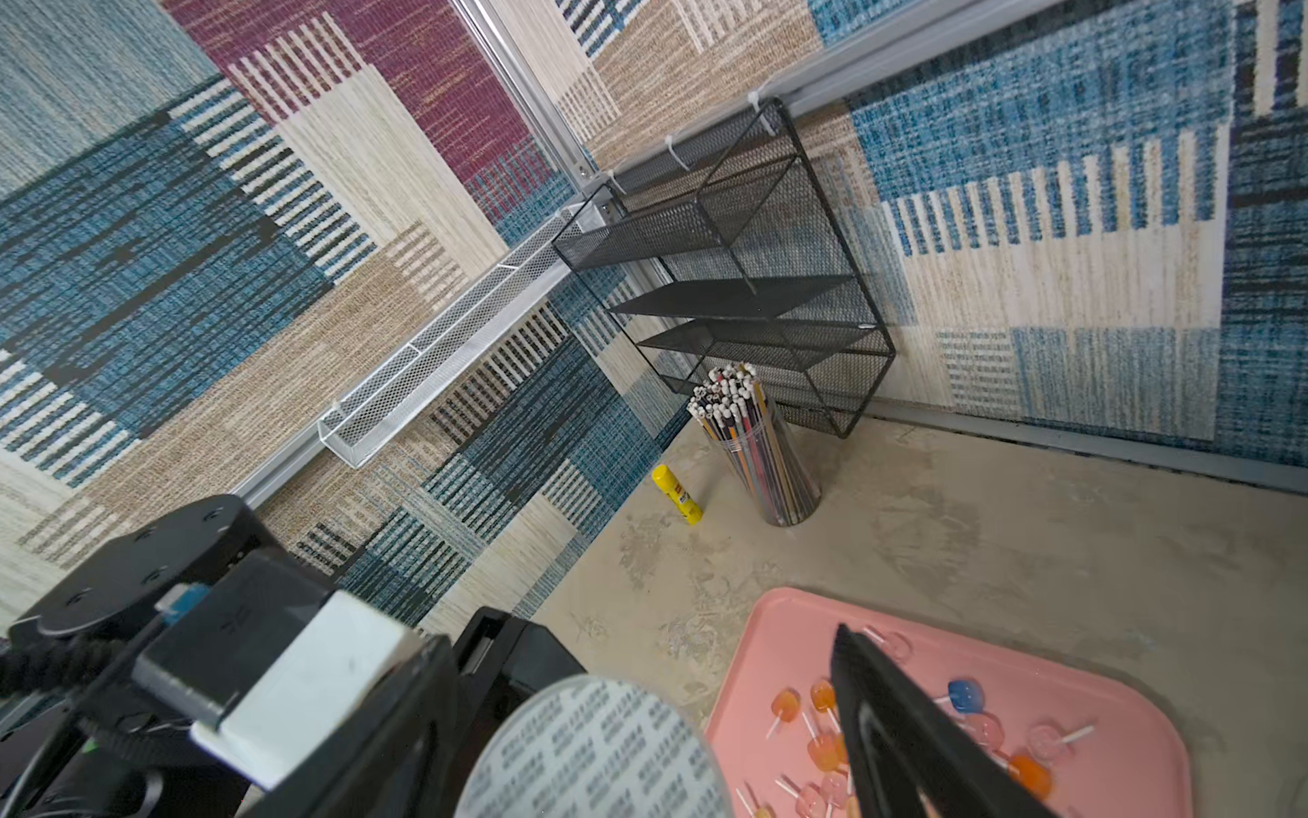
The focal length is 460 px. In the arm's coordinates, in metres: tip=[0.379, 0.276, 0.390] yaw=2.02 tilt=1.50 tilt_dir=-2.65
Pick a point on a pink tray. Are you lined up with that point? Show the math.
Pink tray: pixel (1124, 776)
Going straight down, the gripper lands: below the image
Gap right in the image ≈ 0.124 m
Gap up in the image ≈ 0.080 m
Image right, in the arm's axes = (cos(yaw), sin(yaw)) = (cos(2.02), sin(2.02)) = (-0.434, 0.901)
Image up, in the arm's axes = (-sin(yaw), cos(yaw)) = (-0.901, -0.434)
Move = gap right × image right + gap up × image up = 0.124 × (-0.434, 0.901) + 0.080 × (-0.901, -0.434) = (-0.126, 0.077) m
Target = tip + move = (0.379, 0.276) + (-0.126, 0.077) = (0.253, 0.353) m
Length of the move = √((-0.126)² + 0.077²) = 0.148 m
Lined up (within 0.02 m)? 0.148 ≥ 0.02, so no
